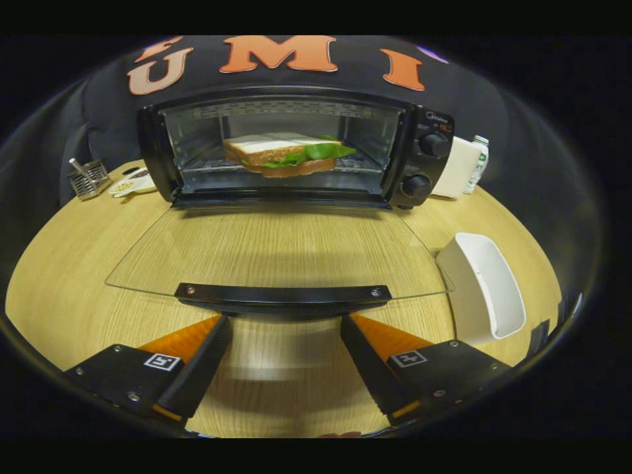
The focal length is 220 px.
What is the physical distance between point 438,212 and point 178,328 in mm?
397

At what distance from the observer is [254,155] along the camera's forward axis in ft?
0.596

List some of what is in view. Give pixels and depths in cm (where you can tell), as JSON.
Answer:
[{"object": "white box", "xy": [458, 168], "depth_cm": 30.0}, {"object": "light wooden table", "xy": [55, 296]}, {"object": "oven", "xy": [292, 148], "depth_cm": 19.2}, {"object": "dish", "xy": [134, 184], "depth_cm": 33.0}]

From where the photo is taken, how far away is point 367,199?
27.2cm

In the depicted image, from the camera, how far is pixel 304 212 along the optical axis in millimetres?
286

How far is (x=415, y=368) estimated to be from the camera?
0.222 ft

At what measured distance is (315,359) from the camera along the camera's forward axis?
0.141m

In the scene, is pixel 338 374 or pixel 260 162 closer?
pixel 338 374

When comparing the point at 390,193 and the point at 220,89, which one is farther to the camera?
the point at 390,193

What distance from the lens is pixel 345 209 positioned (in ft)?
0.977

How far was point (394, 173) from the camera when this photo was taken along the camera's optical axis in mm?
241

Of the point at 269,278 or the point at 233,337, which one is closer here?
the point at 233,337

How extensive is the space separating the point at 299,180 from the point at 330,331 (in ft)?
0.703

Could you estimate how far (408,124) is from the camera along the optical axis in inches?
7.44

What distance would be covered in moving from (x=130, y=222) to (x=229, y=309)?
0.269 metres

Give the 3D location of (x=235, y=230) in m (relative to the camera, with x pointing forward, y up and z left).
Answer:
(0.248, 0.009, 0.097)

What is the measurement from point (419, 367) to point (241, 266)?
186mm

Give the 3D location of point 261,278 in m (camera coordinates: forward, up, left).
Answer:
(0.198, -0.046, 0.051)
